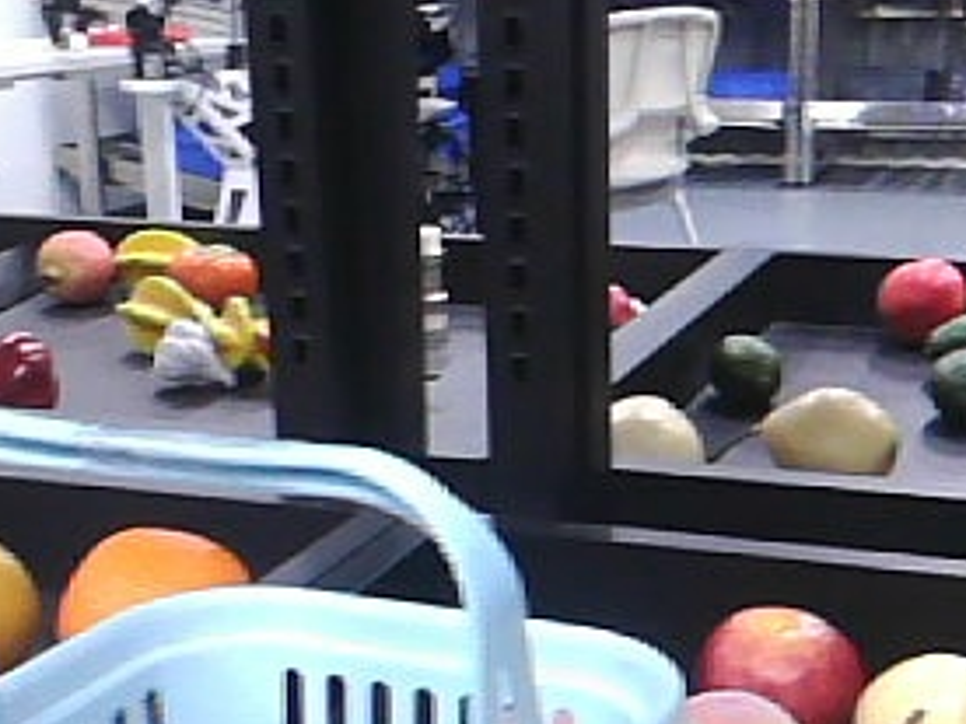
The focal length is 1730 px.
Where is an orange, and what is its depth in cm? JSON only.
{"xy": [148, 561], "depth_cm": 83.7}
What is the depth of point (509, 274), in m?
0.908
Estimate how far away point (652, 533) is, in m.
0.916
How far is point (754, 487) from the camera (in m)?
0.978
